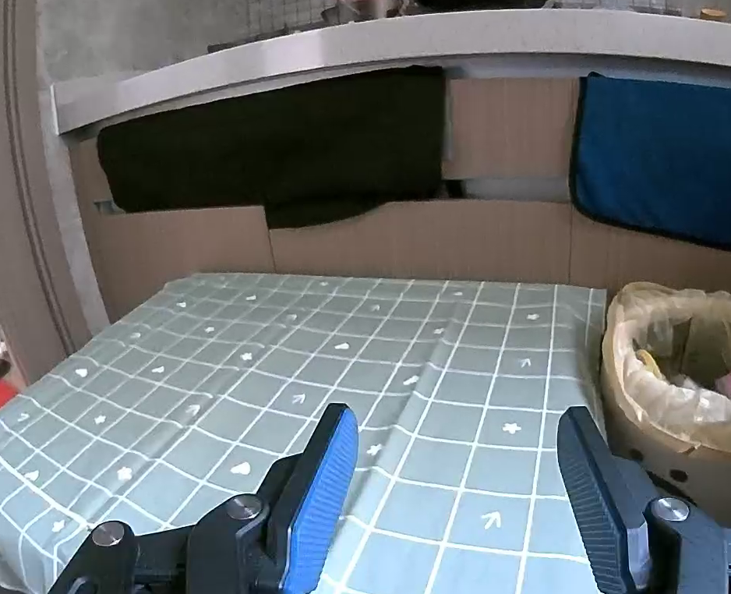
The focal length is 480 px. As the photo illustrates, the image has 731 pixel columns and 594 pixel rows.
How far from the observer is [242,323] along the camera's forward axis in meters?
0.583

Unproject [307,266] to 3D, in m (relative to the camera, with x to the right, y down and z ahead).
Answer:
(-0.089, -0.045, 0.723)

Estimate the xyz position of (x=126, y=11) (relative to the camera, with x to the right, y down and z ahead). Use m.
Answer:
(-0.599, -0.650, 0.883)

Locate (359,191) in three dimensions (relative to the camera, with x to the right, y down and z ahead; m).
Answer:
(-0.010, -0.140, 0.628)

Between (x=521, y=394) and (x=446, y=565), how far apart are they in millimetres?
185

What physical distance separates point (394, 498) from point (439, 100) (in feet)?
1.480

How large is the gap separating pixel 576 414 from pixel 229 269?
740 mm

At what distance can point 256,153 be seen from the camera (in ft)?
2.183

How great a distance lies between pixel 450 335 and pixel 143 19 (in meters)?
1.057

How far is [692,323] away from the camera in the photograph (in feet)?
1.471

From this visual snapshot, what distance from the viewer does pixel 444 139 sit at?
1.876 feet

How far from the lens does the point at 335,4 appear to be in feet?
3.500

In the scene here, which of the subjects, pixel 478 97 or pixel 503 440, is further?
pixel 478 97

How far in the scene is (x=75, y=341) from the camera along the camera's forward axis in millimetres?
902

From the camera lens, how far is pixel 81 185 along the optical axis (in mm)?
859

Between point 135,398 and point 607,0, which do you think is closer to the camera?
point 135,398

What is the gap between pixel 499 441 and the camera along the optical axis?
13.48 inches

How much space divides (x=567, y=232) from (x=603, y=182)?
0.270ft

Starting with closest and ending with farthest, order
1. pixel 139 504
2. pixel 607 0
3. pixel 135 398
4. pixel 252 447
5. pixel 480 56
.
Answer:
pixel 139 504, pixel 252 447, pixel 135 398, pixel 480 56, pixel 607 0

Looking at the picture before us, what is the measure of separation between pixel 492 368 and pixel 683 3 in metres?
0.993

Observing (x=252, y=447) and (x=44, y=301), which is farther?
(x=44, y=301)

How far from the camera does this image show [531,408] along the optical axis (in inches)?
14.64

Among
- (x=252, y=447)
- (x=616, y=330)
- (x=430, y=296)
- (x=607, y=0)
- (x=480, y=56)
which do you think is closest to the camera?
(x=252, y=447)
